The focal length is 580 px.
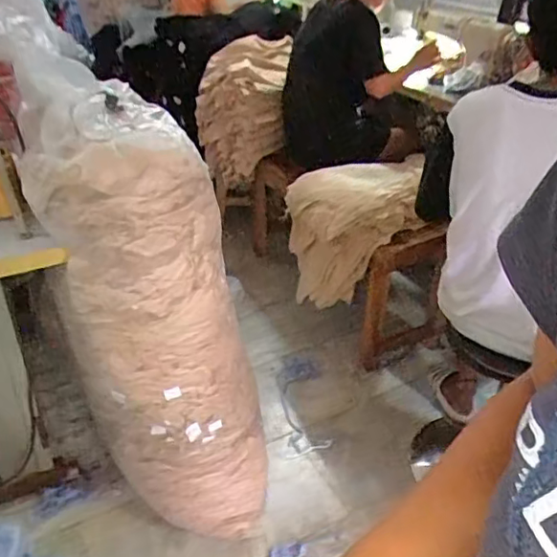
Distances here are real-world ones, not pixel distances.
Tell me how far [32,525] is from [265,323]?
0.912 meters

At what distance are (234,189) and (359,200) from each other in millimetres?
674

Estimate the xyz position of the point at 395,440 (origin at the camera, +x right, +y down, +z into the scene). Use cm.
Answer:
(33.4, 46.3, 166.5)

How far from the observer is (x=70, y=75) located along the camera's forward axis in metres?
1.116

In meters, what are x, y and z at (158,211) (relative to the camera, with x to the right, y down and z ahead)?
(-0.211, -0.117, 1.025)

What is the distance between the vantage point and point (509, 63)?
192.9 cm

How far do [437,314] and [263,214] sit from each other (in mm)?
809

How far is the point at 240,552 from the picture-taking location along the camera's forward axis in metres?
1.363

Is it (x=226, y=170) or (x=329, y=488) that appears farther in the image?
(x=226, y=170)

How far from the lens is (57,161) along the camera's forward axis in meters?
0.974

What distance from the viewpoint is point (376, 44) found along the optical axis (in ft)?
7.728

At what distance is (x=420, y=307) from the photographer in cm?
191.8

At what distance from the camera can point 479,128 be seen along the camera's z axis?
114.0 centimetres

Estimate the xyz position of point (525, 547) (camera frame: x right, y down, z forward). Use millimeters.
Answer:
(84, 91, 197)

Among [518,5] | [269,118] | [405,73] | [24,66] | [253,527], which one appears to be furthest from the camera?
[518,5]

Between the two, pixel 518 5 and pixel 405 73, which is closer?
pixel 405 73

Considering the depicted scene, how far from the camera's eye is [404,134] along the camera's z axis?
6.758 ft

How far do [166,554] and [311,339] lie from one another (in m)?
0.843

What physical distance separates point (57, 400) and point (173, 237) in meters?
0.834

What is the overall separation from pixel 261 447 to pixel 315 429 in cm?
31.9

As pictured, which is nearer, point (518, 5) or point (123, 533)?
point (123, 533)

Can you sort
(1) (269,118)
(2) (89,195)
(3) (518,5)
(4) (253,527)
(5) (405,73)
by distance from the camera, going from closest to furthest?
1. (2) (89,195)
2. (4) (253,527)
3. (5) (405,73)
4. (1) (269,118)
5. (3) (518,5)

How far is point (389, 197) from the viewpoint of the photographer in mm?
1641
